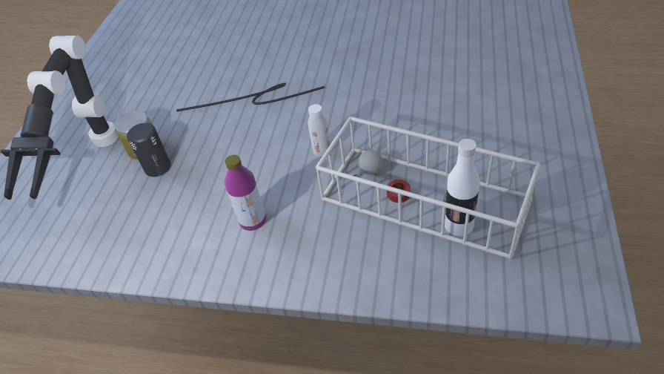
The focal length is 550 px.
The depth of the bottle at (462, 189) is 3.4 feet.
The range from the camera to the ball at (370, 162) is 4.0 feet.
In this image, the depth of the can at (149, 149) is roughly 4.2 feet.
